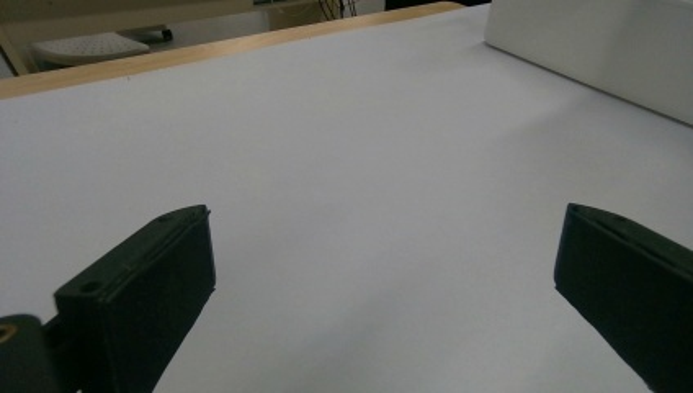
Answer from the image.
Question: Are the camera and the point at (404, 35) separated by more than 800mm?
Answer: no

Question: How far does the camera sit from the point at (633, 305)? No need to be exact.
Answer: 69mm

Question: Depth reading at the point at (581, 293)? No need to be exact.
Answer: 81mm

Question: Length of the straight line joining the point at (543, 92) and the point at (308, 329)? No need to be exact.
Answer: 351mm

